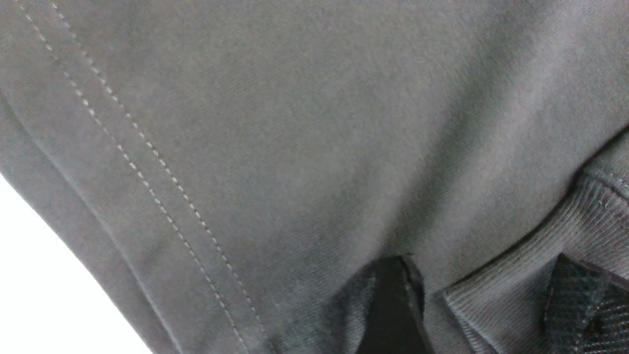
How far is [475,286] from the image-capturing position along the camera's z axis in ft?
0.407

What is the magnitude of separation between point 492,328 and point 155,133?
108 millimetres

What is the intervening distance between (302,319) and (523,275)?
0.063m

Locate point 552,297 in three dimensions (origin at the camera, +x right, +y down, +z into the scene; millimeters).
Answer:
(63, 31, 119)

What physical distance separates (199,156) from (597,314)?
10.5 cm

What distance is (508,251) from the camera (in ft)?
0.410

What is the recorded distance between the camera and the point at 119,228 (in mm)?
120

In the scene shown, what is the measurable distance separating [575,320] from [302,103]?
0.286 feet

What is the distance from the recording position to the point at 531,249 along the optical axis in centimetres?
12.4

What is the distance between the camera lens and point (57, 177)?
0.121 meters

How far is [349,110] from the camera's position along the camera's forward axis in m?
0.121

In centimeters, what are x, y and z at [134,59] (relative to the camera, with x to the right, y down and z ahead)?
(-4.7, -3.2, 11.5)

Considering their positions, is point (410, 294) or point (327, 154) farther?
point (327, 154)

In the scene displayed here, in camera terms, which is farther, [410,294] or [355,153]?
[355,153]

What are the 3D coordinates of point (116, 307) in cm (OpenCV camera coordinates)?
(-5.5, 3.5, 12.3)

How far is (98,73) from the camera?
0.117m

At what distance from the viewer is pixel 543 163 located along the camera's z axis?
0.401 feet

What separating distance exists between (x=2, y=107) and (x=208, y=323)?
78mm

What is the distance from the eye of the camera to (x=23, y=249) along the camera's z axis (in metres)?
0.117
